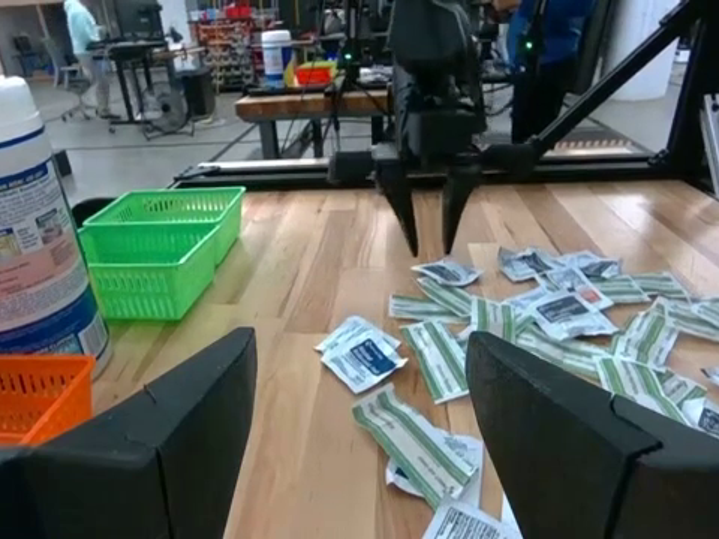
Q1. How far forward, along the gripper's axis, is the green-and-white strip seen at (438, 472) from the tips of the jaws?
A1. 123 mm

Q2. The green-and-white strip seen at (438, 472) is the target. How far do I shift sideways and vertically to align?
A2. right: 52 mm, down: 144 mm

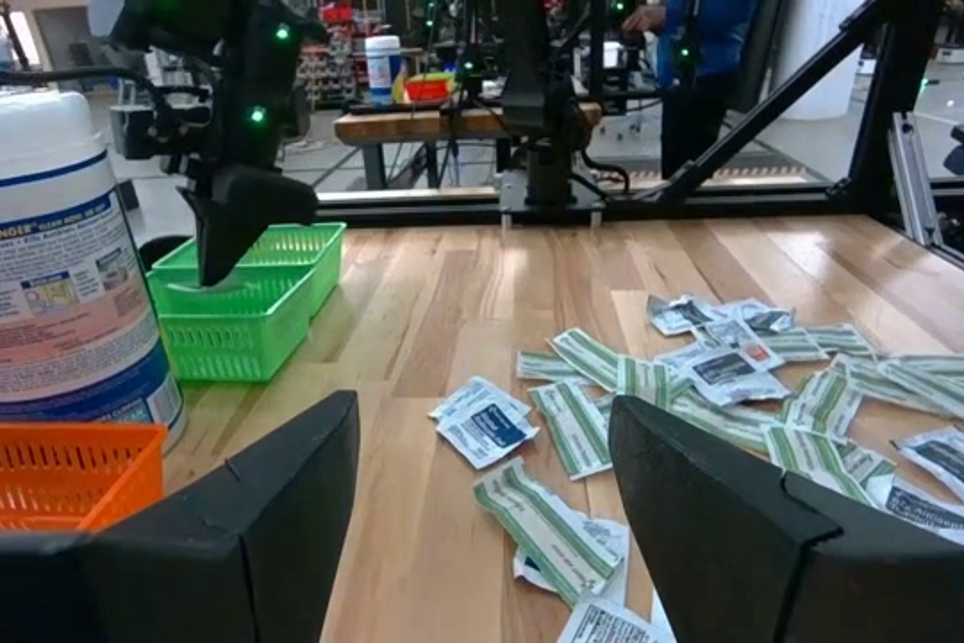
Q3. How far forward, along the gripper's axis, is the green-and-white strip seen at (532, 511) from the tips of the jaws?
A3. 156 mm

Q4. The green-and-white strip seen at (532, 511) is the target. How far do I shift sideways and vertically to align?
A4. right: 36 mm, down: 139 mm

